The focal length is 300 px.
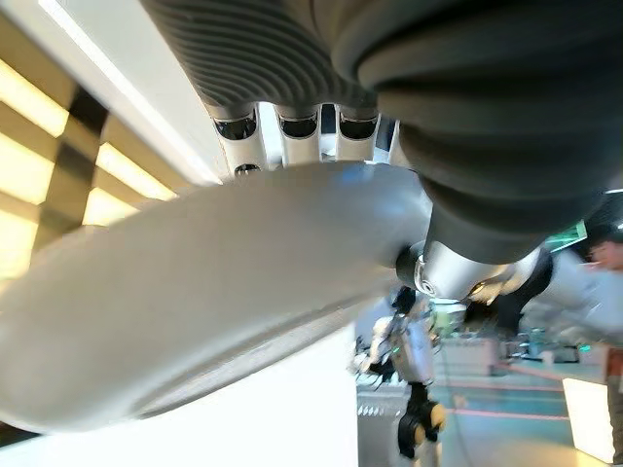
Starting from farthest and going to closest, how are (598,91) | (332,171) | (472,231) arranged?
(332,171)
(472,231)
(598,91)

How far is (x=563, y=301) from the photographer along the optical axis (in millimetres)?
305

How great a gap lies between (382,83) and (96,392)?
132mm

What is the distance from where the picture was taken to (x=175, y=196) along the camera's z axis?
95mm

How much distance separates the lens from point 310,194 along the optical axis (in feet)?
0.334

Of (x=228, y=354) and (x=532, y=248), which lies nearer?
(x=532, y=248)

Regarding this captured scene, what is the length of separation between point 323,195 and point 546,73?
2.62 inches

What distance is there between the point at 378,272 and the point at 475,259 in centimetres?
4.4

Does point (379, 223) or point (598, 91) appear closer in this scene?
point (598, 91)

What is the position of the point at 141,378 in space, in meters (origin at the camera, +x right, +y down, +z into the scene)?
(-0.063, 0.046, 0.109)

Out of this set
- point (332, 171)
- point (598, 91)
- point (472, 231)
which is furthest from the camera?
point (332, 171)

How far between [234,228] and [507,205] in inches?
2.95

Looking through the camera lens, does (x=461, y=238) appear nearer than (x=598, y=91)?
No

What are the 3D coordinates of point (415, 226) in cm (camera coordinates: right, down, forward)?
(3.6, -0.9, 11.6)

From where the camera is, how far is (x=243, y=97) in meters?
0.096

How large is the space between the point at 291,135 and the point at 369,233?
62mm

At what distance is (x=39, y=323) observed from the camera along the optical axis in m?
0.096

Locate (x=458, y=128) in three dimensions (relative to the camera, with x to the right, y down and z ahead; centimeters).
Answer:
(2.5, -2.2, 5.5)

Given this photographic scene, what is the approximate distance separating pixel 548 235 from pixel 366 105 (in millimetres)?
77

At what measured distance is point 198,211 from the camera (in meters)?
0.096

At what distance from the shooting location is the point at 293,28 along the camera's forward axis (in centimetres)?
6.6

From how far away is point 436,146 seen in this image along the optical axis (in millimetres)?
63

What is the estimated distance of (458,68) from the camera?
0.049 m
